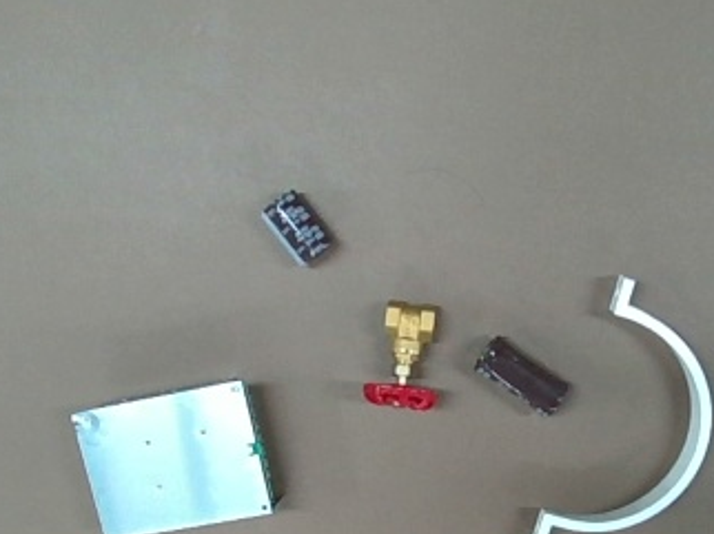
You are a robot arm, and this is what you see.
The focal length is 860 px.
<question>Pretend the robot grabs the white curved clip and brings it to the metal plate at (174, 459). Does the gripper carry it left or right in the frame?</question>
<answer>left</answer>
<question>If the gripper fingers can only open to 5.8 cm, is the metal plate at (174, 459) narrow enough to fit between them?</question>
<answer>no</answer>
